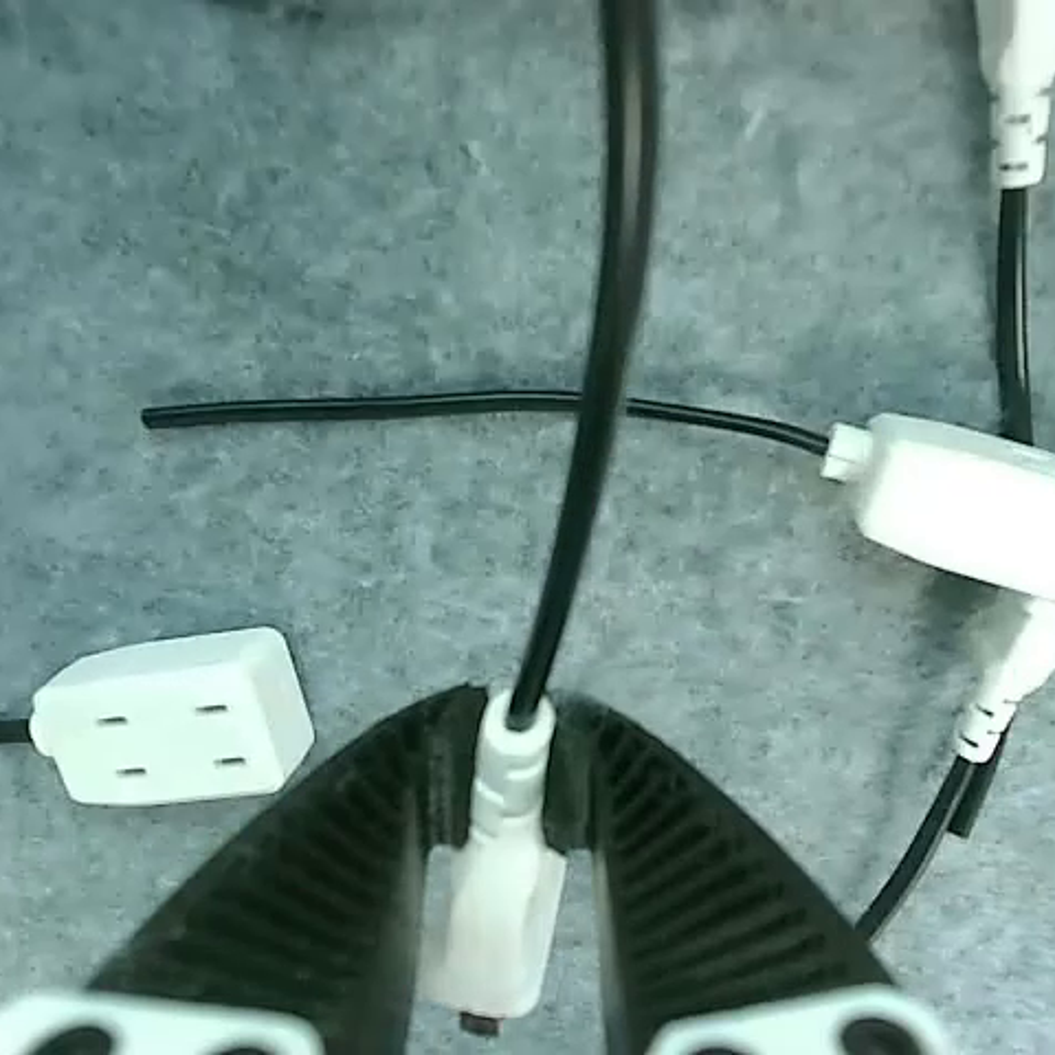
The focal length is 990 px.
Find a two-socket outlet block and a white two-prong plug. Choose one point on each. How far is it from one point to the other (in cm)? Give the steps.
Two-socket outlet block: pixel (172, 713), depth ≈ 19.0 cm
White two-prong plug: pixel (495, 869), depth ≈ 11.1 cm
Difference across the image ≈ 6.8 cm
Depth difference = 19.0 - 11.1 = 7.9 cm
Distance = √(difference across the image² + depth difference²) = √(6.8² + 7.9²) = 10.4 cm
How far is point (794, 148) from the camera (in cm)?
17.4
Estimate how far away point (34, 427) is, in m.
0.194
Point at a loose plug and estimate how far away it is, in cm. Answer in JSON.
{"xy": [1018, 100], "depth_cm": 15.8}
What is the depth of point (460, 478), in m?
0.195
